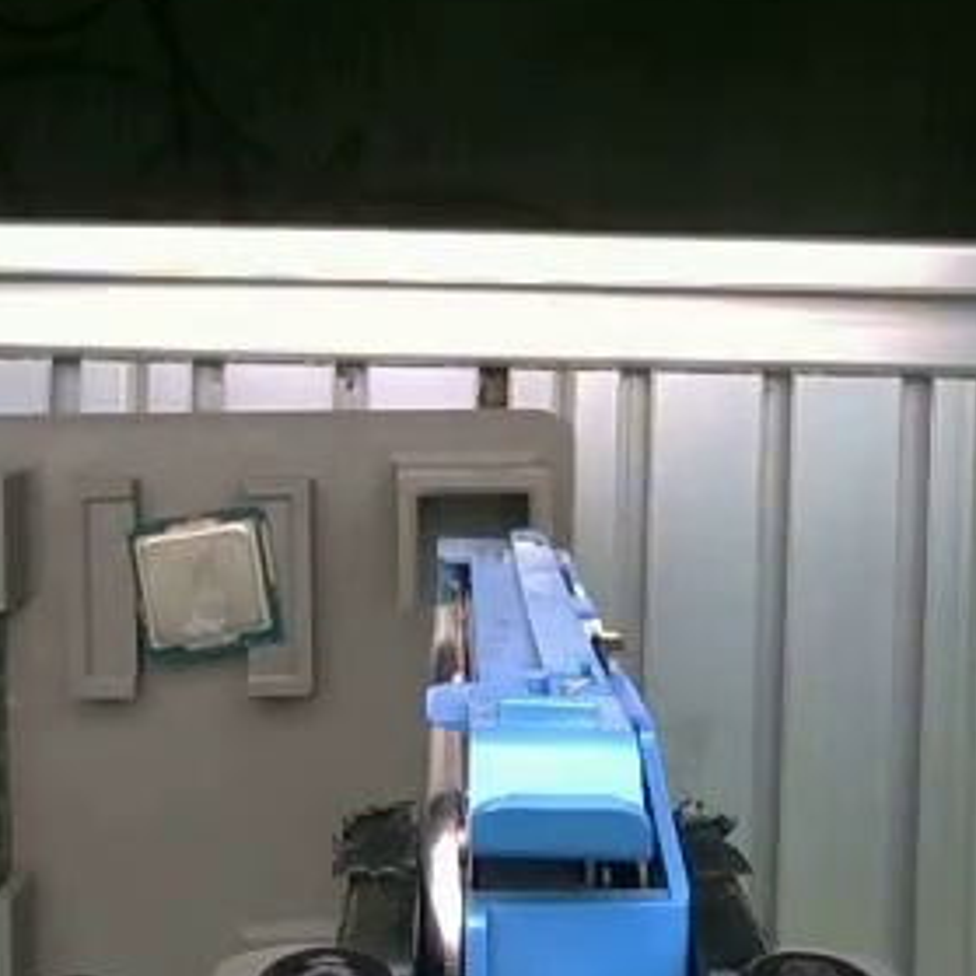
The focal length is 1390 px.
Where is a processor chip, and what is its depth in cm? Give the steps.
Location: (201, 568)
Edge pixels: (197, 519), (215, 647)
Apparent size = sqrt((215 - 197)^2 + (647 - 519)^2) = 129 px
Real size: about 3.4 cm
Distance from the camera = focal length * real size / apparent size = 1390 * 3.4 / 129 = 36.6 cm
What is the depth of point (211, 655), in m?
0.376
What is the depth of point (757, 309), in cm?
38.6
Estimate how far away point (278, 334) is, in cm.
38.4
